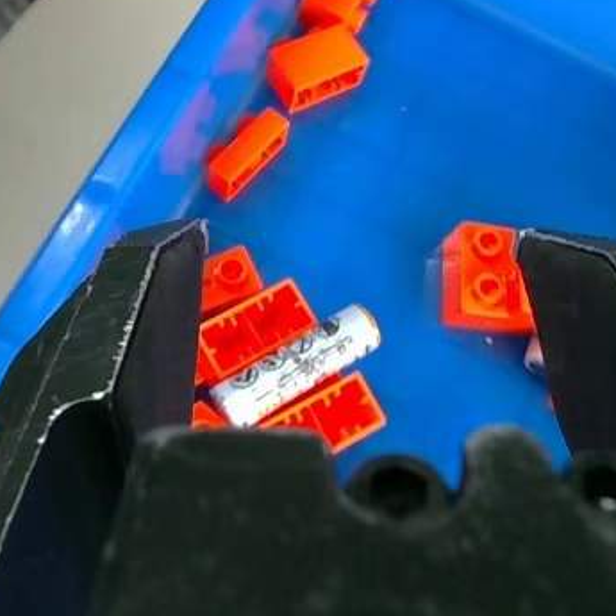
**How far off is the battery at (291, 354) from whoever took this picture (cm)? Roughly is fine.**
approximately 19 cm

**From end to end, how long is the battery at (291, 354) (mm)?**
approximately 47 mm

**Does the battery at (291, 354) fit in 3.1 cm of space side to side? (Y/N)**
Y

